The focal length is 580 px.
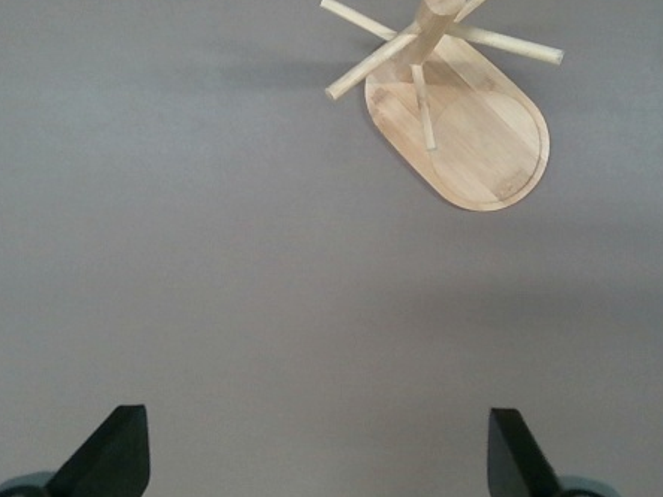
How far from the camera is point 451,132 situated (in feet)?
1.994

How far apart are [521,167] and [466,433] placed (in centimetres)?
30.8

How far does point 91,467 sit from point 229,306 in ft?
1.759

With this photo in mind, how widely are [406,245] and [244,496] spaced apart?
1.145 ft

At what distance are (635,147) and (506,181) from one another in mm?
148

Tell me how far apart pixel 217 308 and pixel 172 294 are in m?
0.052

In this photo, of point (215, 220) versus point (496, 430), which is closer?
point (496, 430)

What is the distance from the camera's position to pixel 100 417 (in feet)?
2.232

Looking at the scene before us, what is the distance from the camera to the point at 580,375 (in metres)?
0.652

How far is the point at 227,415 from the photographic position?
0.675 metres

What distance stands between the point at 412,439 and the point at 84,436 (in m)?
0.378

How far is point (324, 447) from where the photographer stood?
2.218 feet

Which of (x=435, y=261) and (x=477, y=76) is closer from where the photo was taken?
(x=477, y=76)

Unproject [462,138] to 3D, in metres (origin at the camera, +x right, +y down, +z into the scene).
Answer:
(0.140, -0.118, 0.609)

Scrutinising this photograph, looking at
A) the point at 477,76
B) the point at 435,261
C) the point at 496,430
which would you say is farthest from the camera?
the point at 435,261

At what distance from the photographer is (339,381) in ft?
2.177

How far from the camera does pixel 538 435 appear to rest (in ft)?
2.178

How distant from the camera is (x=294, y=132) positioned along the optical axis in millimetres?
624

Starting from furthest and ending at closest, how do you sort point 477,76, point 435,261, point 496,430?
point 435,261 → point 477,76 → point 496,430

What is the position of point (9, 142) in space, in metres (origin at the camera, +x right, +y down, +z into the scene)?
(-0.351, -0.116, 0.637)

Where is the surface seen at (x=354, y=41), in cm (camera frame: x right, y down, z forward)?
(2.5, -22.2, 60.8)

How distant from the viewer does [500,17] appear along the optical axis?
23.54 inches

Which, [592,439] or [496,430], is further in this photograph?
[592,439]
